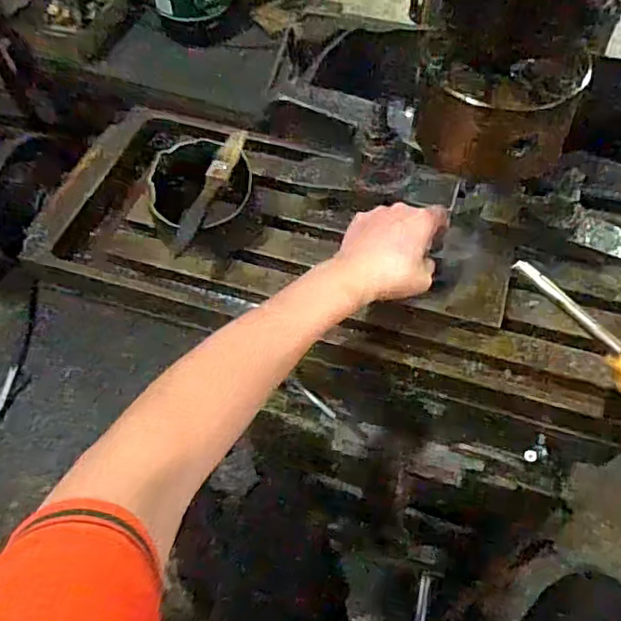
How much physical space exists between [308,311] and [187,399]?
10.5 centimetres

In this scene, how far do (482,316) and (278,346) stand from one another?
0.757 feet

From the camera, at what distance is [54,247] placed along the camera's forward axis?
1.988ft

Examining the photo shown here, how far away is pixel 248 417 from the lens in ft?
1.22

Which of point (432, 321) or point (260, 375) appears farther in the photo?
point (432, 321)

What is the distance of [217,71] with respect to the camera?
1.56 m

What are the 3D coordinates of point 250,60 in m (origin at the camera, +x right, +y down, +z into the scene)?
(-0.157, -0.668, 1.572)

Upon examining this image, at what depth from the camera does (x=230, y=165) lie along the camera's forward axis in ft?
1.88

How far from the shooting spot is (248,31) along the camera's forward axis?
5.039 feet

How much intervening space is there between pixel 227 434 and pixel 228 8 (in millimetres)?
1420

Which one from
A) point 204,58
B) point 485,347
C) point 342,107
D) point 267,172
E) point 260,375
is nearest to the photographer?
point 260,375

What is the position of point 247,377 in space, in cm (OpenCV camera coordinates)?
(-3.8, 4.1, 36.1)

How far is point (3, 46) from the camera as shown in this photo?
5.039ft

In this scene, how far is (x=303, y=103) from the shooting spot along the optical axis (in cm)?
67.8

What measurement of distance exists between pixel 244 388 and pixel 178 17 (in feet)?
4.42

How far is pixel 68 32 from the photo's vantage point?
1.64 m

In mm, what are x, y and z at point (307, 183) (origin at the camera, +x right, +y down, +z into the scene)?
(-2, -136, 622)

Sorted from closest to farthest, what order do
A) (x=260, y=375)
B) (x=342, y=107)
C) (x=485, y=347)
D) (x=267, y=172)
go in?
(x=260, y=375) < (x=485, y=347) < (x=267, y=172) < (x=342, y=107)

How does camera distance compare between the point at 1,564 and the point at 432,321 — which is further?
the point at 432,321

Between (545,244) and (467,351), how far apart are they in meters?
0.14

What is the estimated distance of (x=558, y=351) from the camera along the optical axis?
0.51 m

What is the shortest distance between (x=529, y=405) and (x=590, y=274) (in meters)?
0.14

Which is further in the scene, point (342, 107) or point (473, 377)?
point (342, 107)
